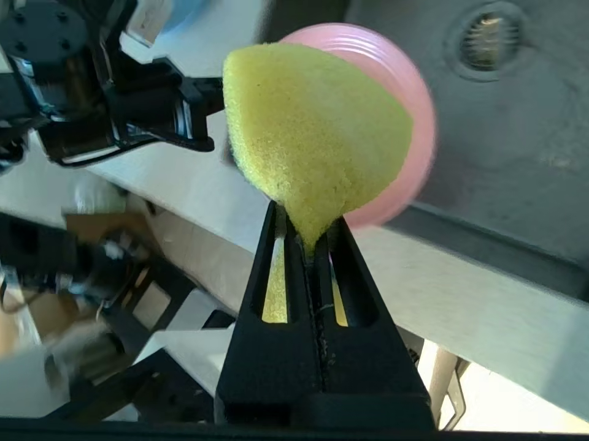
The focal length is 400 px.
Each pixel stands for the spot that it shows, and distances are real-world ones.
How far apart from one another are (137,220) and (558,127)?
160.2 cm

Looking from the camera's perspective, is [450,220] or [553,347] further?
[450,220]

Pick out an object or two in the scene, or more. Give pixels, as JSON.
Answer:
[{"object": "sponge", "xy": [312, 128]}]

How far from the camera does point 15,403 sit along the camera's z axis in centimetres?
136.7

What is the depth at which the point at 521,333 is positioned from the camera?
0.406m

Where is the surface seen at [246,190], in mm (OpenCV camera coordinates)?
(-68, -41, 546)

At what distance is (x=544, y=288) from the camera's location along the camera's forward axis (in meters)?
0.399

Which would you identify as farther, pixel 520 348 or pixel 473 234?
pixel 473 234

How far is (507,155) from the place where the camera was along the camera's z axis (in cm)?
59.0

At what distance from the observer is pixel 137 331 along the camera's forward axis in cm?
62.1

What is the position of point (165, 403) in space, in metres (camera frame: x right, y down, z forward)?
(-0.107, 0.151, 0.319)

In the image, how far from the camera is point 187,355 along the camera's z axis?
358 mm

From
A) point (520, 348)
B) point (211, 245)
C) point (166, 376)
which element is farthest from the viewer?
point (211, 245)

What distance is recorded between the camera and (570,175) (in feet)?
1.830

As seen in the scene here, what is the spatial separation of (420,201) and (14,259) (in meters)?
0.580

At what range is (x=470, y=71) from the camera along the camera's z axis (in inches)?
23.95

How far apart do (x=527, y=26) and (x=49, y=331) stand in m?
1.872

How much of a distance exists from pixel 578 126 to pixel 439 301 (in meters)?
0.325
